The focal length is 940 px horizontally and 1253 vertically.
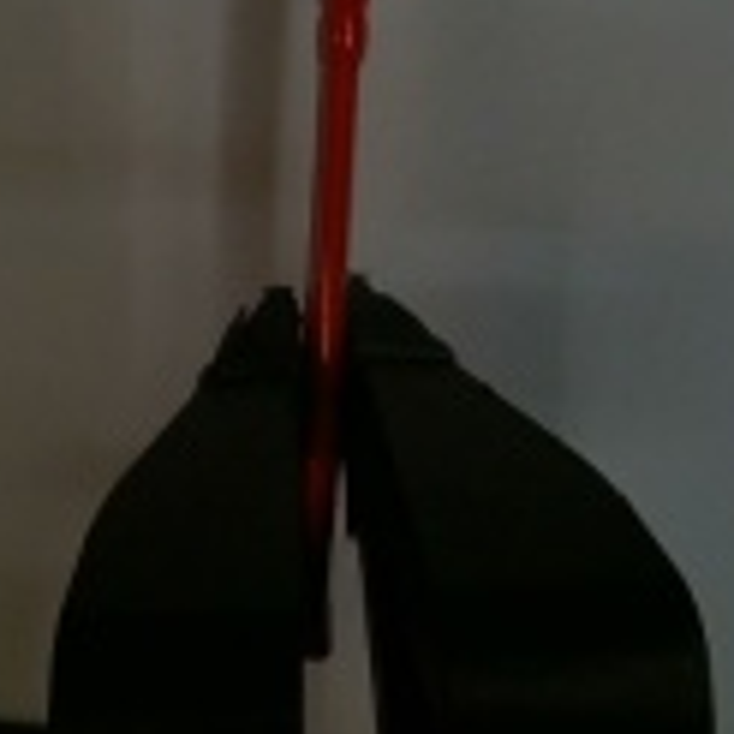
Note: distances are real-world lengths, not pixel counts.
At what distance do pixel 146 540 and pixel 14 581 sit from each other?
10.8 cm

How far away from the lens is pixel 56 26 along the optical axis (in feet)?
0.520

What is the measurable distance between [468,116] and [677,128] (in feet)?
0.115

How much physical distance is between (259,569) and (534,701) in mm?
24

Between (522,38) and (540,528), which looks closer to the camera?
(540,528)

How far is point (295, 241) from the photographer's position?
6.54 inches

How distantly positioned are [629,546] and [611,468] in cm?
9.6

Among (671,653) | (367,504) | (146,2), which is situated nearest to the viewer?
(671,653)

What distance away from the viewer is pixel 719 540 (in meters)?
0.177

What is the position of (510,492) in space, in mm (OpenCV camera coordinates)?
(13, 8, 89)

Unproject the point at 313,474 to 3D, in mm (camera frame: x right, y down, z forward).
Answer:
(-7, 10, 118)

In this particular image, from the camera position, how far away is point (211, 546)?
0.274 feet

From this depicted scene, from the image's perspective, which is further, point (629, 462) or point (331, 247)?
point (629, 462)

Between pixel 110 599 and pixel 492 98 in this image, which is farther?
pixel 492 98

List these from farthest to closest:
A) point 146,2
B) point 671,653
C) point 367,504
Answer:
point 146,2
point 367,504
point 671,653

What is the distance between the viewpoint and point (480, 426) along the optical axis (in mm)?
100

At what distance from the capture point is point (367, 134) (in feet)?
0.534

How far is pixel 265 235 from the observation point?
166mm

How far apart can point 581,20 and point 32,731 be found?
145mm

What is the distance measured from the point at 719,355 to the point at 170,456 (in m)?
0.110

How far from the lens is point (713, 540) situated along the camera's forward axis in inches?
6.99

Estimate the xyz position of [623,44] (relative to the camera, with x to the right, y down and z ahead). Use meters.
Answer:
(0.043, -0.041, 0.160)

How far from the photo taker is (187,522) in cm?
8.7
